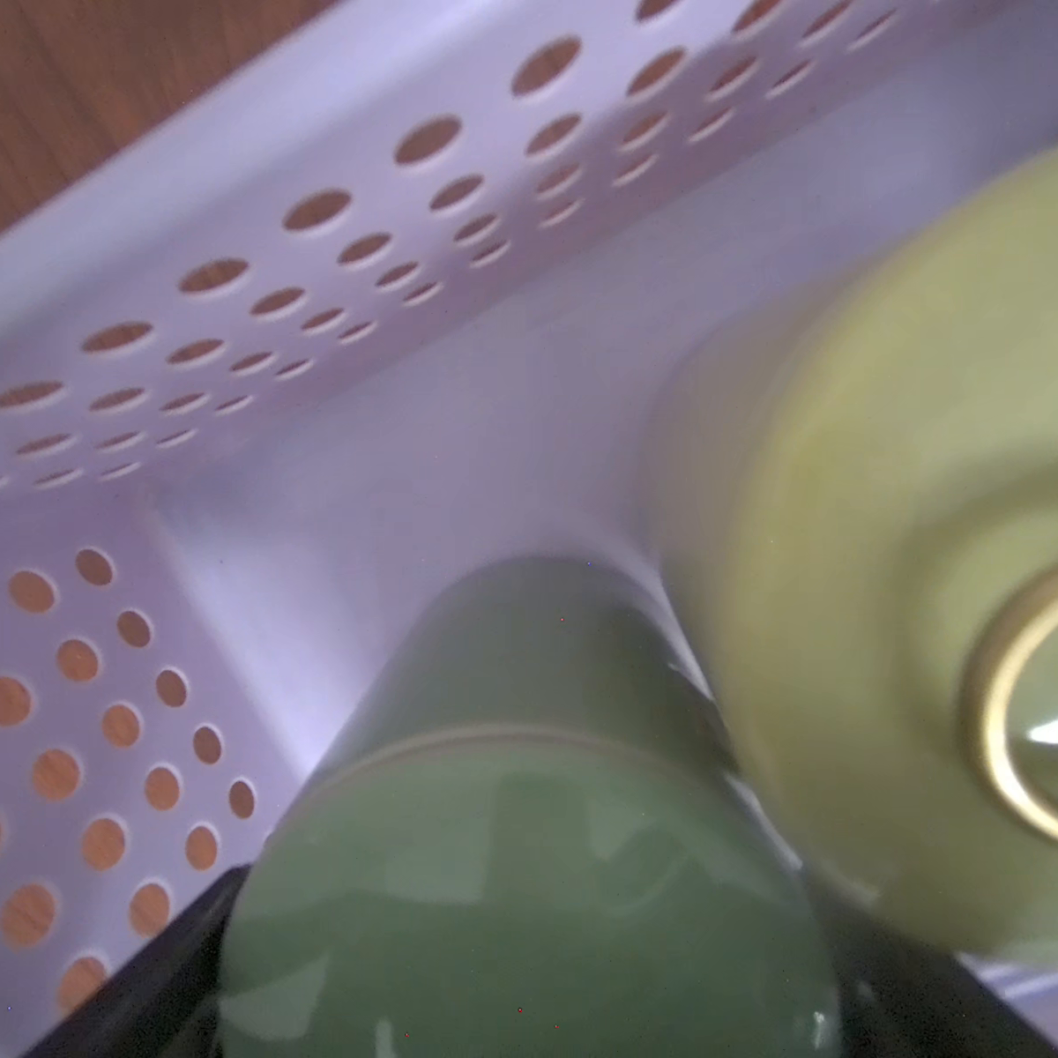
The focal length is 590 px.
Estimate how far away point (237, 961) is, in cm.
6.8
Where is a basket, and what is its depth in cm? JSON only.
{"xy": [92, 523], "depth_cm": 13.8}
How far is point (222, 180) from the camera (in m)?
0.07
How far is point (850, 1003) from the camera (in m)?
0.08
